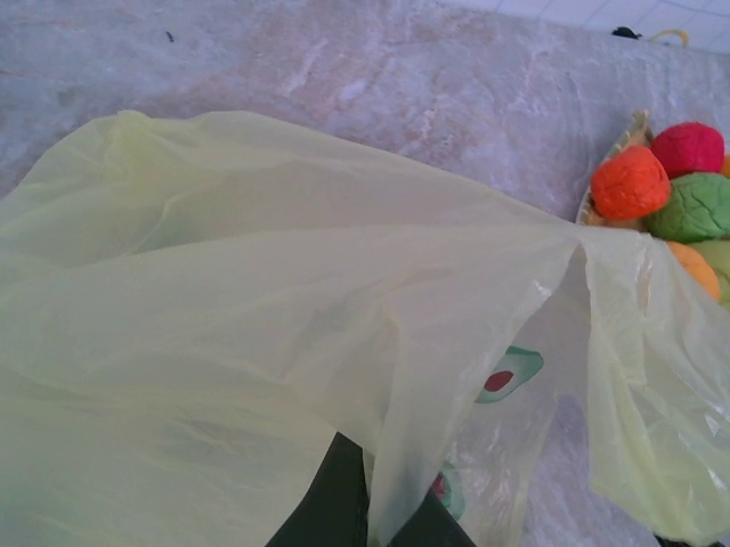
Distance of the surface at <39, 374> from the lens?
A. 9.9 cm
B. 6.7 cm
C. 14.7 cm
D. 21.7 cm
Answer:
D. 21.7 cm
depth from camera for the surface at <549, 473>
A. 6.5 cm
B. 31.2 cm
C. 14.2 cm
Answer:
B. 31.2 cm
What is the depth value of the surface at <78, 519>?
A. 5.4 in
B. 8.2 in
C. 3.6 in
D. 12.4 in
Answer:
B. 8.2 in
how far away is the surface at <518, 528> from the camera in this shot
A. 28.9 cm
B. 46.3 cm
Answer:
A. 28.9 cm
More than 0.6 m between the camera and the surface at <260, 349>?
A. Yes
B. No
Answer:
B. No
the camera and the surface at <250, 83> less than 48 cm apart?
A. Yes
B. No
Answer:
A. Yes
